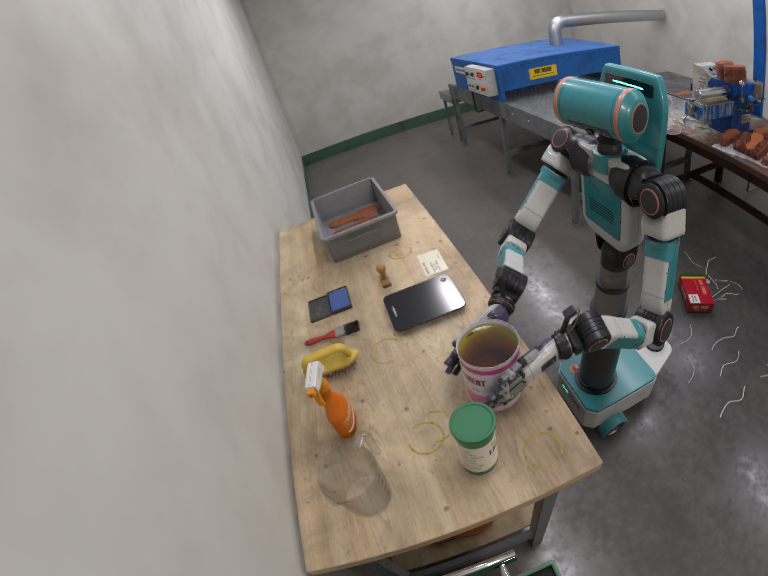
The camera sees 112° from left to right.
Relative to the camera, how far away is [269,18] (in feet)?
13.130

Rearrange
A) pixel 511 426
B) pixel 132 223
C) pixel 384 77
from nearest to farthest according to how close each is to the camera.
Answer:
pixel 132 223
pixel 511 426
pixel 384 77

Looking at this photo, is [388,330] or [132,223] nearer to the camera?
[132,223]

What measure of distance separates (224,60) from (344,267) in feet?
4.710

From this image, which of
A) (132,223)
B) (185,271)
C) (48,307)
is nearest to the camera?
(48,307)

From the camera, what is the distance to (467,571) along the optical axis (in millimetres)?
588

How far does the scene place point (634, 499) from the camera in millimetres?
1235

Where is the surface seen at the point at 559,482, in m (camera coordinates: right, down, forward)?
(0.349, 0.386, 0.664)

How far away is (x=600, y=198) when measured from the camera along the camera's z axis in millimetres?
970

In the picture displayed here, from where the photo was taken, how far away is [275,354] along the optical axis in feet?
3.662

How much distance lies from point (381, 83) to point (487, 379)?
16.600ft

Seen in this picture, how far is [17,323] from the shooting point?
271mm

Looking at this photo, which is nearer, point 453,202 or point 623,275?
point 623,275

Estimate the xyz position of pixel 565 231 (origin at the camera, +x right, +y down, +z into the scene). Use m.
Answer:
(1.331, -0.414, 2.662)

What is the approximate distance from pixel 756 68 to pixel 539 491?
11.096 feet

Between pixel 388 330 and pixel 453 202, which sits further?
pixel 453 202

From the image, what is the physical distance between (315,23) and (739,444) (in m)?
5.648

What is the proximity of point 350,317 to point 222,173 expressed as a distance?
0.643 m

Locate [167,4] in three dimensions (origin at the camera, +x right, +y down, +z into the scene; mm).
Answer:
(-777, -1017, 1004)

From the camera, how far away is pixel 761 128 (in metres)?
1.631

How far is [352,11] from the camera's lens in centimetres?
418.5

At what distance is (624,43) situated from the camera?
12.908 ft

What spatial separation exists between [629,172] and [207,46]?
179.4 centimetres
